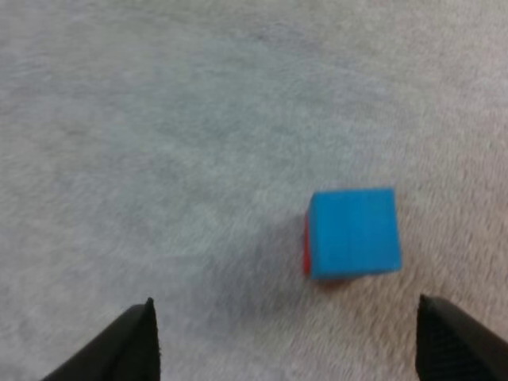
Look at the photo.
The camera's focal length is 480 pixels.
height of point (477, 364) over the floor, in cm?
22.1 centimeters
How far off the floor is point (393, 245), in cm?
7.6 centimeters
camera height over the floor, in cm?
30.7 centimeters
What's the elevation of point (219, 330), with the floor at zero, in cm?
0.0 centimeters
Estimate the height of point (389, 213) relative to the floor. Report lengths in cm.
7.6 centimeters
